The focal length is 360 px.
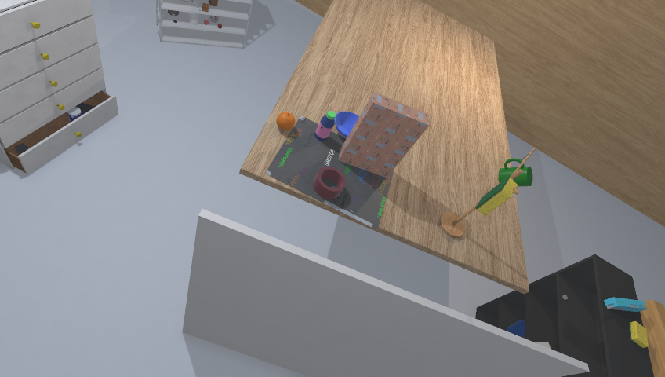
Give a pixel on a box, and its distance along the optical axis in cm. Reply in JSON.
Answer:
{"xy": [383, 135], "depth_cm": 116.0}

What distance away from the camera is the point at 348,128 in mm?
1391

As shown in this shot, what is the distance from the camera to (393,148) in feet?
3.927

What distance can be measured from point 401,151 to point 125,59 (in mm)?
2183

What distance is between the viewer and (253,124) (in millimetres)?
2513

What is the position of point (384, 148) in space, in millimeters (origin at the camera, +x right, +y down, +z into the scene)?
(176, -136, 1202)

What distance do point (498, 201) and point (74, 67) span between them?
6.578 feet

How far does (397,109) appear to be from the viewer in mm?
1090

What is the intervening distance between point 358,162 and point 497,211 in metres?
0.629

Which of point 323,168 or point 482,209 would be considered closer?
point 482,209

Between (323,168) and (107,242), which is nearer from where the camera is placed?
(323,168)

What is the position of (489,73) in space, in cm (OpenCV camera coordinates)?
(94.6, -69.1, 214.2)

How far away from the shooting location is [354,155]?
1.247 metres

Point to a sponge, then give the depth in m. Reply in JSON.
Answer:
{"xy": [496, 196], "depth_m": 0.943}

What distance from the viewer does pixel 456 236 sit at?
1264 mm

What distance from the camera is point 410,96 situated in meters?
1.689

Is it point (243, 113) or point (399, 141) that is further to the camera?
point (243, 113)

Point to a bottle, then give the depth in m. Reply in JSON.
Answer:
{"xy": [325, 126], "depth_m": 1.247}

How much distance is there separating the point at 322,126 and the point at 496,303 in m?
1.681

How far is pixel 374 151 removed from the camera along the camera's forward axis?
1220 millimetres
